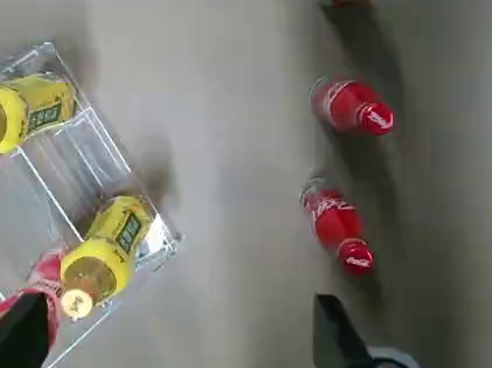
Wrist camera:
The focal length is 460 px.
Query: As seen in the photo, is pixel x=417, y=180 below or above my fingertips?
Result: above
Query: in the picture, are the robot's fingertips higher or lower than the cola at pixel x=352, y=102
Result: lower
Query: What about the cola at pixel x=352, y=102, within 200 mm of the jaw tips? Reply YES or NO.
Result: NO
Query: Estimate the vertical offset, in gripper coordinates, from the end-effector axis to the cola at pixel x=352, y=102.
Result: 65 mm up
